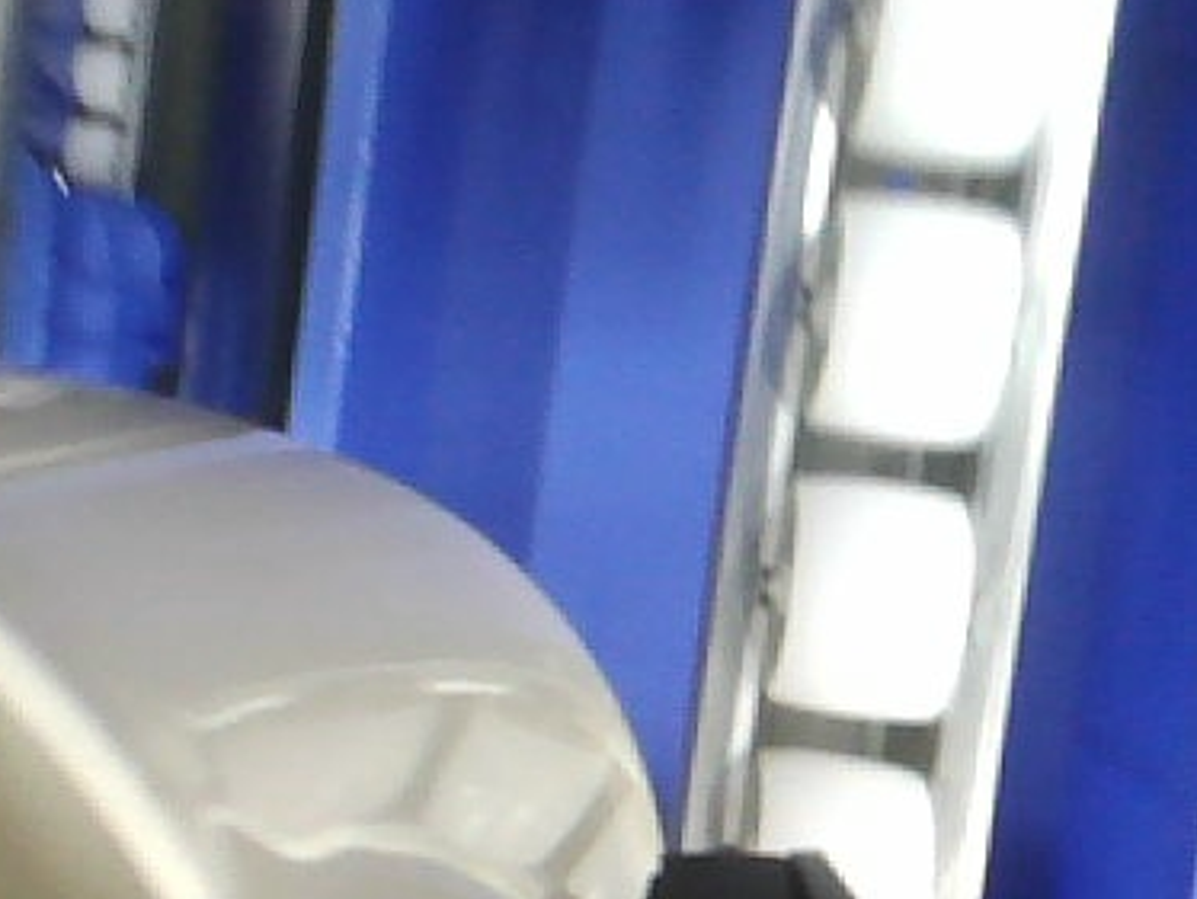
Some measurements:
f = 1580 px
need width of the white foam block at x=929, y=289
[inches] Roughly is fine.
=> 1 inch
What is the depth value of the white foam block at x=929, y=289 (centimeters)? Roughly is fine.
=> 21 centimeters
